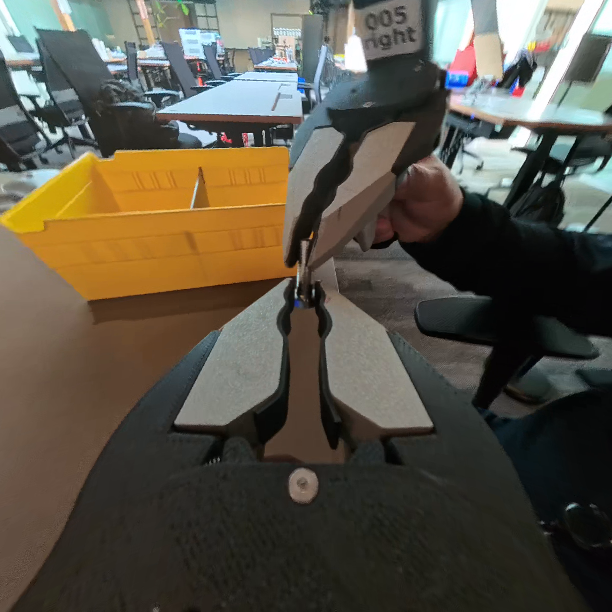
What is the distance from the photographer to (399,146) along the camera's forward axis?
0.14 metres

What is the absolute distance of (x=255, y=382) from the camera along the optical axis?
75 mm

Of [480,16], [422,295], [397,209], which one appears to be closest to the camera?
[397,209]

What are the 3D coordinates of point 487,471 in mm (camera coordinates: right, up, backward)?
(39, -36, -55)

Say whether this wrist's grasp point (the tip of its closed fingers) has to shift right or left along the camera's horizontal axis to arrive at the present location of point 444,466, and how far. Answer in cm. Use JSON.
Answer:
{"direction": "right", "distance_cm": 3.0}

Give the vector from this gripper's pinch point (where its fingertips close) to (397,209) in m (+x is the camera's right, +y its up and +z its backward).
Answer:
(0.075, 0.064, -0.057)

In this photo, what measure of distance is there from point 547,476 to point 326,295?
275 mm

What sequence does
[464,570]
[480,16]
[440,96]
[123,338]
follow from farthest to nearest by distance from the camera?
1. [480,16]
2. [123,338]
3. [440,96]
4. [464,570]

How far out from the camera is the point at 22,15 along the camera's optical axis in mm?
4129

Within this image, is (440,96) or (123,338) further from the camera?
(123,338)

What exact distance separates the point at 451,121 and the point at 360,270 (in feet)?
4.87

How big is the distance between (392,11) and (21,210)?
328mm

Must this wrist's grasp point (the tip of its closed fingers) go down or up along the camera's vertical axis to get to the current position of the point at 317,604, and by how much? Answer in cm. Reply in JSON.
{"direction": "down", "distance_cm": 5.8}

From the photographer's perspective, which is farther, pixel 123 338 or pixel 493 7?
pixel 493 7

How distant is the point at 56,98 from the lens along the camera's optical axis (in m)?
2.53

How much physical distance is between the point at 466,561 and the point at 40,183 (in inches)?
29.10

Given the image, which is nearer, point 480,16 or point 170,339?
point 170,339

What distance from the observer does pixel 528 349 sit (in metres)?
0.35

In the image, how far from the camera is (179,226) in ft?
0.80

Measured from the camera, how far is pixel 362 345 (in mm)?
89

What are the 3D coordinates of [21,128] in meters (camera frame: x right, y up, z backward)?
(-2.121, 1.322, -1.914)

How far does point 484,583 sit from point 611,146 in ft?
10.41

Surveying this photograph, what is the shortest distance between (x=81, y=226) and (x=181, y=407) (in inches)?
9.71

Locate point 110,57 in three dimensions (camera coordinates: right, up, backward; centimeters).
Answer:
(-312.9, 398.1, -410.9)

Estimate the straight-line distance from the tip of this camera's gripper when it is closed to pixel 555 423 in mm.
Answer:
304

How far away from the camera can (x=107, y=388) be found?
0.716ft

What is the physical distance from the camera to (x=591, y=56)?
2.06 meters
